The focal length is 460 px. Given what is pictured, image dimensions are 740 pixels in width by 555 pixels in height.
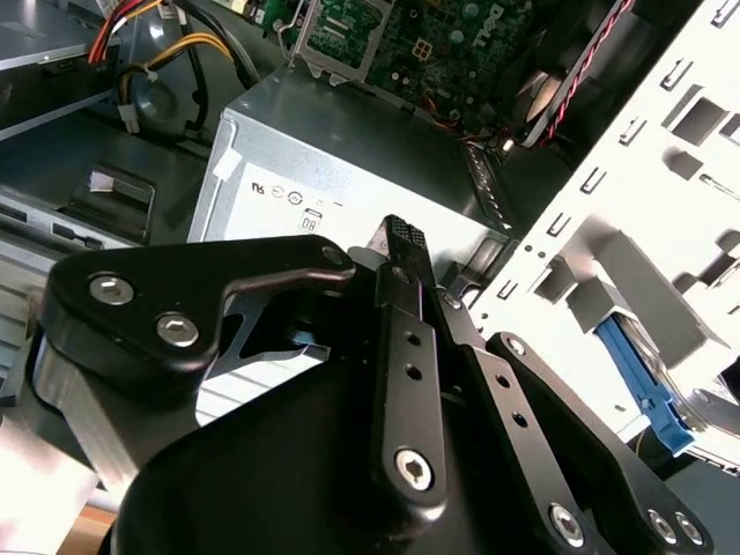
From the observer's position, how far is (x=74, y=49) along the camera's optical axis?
0.26 meters

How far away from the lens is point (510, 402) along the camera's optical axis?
3.38 inches

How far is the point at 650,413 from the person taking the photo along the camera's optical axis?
303 millimetres

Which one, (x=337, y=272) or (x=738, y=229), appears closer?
(x=337, y=272)

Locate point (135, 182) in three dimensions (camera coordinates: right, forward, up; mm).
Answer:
(-108, 211, 43)

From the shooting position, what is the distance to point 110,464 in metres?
0.07

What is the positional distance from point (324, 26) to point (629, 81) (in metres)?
0.19

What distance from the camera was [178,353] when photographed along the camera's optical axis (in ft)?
0.22

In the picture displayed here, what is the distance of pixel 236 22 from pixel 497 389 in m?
0.30

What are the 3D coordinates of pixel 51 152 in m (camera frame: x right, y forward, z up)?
(-0.197, 0.282, 0.077)

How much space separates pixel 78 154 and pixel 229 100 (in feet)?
0.35

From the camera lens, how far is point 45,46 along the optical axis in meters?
0.24

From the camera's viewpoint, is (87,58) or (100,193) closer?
(100,193)

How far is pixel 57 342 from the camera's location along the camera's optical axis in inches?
2.65

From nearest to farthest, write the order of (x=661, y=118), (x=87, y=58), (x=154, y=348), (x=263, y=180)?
(x=154, y=348) < (x=661, y=118) < (x=263, y=180) < (x=87, y=58)

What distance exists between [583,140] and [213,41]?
8.69 inches

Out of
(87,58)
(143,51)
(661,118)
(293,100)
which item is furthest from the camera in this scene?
(143,51)

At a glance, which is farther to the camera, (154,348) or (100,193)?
(100,193)

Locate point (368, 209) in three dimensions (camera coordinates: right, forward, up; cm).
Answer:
(0.0, 21.0, 3.0)

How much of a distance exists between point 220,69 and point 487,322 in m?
0.25

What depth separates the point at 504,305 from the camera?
217mm

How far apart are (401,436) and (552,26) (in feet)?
0.72

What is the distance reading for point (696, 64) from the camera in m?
0.16
